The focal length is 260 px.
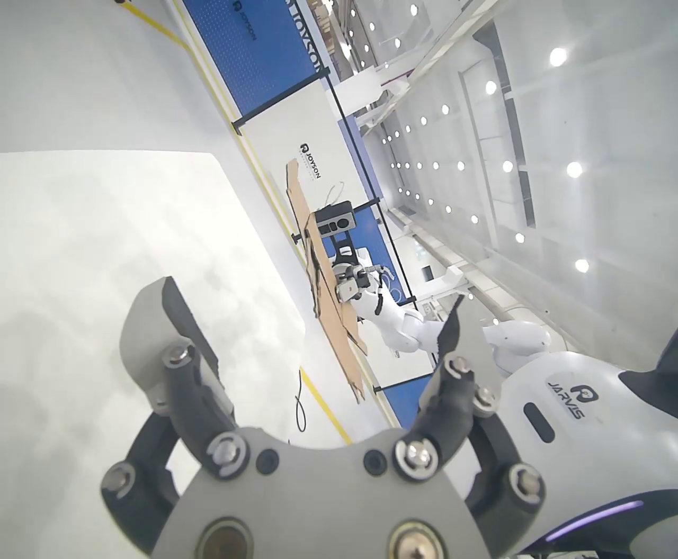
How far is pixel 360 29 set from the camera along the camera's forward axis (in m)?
4.521

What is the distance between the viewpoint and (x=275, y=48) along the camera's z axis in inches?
96.36

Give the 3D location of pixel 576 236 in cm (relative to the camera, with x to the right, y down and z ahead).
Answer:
(381.8, -71.5, 360.1)

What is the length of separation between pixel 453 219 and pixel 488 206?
3.999 ft

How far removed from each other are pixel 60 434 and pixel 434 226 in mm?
7601

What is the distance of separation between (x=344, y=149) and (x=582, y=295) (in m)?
4.422

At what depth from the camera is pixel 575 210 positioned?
3.463 m

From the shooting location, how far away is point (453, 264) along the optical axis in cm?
613.1

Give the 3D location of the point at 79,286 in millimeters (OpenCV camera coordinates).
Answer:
(-255, 3, 250)

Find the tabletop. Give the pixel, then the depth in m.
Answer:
(106, 223), 0.305 m

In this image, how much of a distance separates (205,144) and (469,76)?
4964mm

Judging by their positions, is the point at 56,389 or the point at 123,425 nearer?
the point at 56,389

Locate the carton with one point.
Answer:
[339,324]

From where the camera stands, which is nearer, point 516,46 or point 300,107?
point 300,107

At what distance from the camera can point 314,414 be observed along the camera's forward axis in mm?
2021

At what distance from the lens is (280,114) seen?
2728 mm

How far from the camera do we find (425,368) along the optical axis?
401.7cm

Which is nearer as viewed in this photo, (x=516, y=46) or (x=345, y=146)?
(x=345, y=146)

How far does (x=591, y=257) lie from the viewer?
3.477 metres
